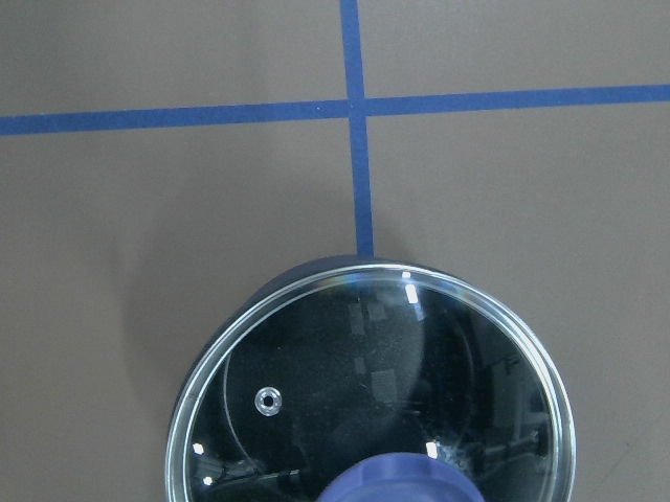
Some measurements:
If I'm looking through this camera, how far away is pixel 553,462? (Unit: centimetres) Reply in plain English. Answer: Looking through the camera, pixel 553,462 is about 22.4 centimeters away.
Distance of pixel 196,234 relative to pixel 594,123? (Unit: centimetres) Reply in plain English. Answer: Going straight from pixel 594,123 to pixel 196,234 covers 24.4 centimeters.
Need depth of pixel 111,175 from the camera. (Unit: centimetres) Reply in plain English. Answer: Relative to the camera, pixel 111,175 sits at a depth of 27.0 centimeters.
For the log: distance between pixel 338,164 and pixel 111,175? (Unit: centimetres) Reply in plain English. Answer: From pixel 338,164 to pixel 111,175 it is 12.7 centimeters.
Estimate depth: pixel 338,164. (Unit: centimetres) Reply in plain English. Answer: The image puts pixel 338,164 at a depth of 28.0 centimeters.
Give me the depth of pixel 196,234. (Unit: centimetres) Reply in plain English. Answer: The camera sees pixel 196,234 at a depth of 27.7 centimeters.
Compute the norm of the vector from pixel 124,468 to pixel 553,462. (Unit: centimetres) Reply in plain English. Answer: A straight line from pixel 124,468 to pixel 553,462 would be 23.5 centimeters long.
